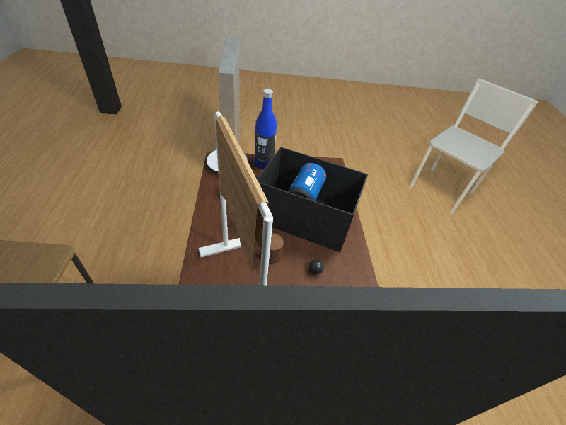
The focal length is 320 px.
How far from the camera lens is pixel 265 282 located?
59.2 cm

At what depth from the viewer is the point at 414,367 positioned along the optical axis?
34.0 centimetres

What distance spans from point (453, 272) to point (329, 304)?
2260 millimetres

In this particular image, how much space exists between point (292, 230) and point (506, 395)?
2.198 ft

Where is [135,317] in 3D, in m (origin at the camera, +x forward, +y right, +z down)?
(0.235, -0.108, 0.077)

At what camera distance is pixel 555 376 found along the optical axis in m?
0.385

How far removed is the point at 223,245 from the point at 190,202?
1545mm

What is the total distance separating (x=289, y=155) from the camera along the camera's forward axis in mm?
1078

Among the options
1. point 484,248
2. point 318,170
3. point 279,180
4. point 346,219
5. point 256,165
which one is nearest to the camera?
point 346,219

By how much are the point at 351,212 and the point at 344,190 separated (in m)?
0.088

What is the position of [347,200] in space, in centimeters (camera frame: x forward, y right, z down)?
(111.0, 22.1, -4.3)

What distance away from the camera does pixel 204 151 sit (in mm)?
2858

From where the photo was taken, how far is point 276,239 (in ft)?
3.038

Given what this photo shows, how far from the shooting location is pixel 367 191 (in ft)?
8.771

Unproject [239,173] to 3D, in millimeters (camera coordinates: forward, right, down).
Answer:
(545, -74, -66)

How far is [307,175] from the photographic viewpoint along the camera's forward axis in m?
0.974

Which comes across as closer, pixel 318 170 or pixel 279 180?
pixel 318 170

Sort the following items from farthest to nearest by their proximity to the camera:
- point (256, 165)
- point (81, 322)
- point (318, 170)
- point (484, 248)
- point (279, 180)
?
point (484, 248)
point (256, 165)
point (279, 180)
point (318, 170)
point (81, 322)

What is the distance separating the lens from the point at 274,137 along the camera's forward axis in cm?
116.8

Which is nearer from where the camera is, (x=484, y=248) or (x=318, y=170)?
(x=318, y=170)

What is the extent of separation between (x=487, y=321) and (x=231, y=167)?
0.452m

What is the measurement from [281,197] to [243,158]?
398 millimetres
